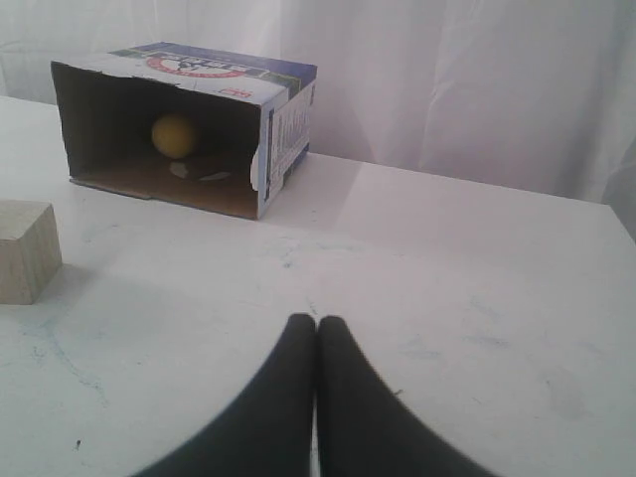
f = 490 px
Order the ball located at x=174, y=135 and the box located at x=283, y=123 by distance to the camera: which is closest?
The box.

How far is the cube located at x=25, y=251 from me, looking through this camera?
Around 37.8 centimeters.

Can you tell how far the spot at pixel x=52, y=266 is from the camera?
Around 42.9 centimeters.

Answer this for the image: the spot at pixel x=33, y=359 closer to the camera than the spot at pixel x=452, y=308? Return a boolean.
True

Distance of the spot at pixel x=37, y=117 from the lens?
Around 78.3 centimeters.

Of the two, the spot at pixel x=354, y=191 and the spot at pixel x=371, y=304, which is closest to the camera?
The spot at pixel x=371, y=304.

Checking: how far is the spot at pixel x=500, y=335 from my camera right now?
Around 42.1 centimeters.

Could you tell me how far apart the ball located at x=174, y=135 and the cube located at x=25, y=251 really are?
Around 33.4 centimeters.

